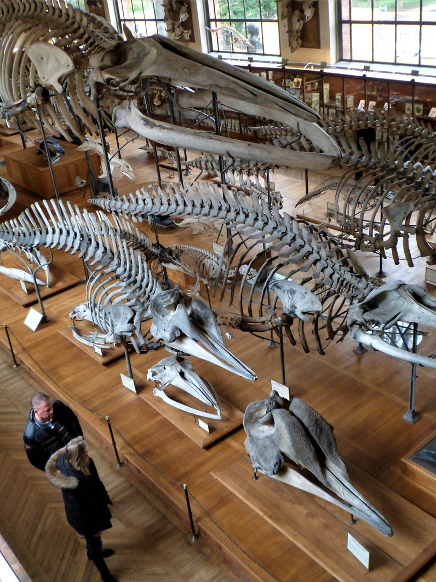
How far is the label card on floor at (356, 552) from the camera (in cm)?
406.6
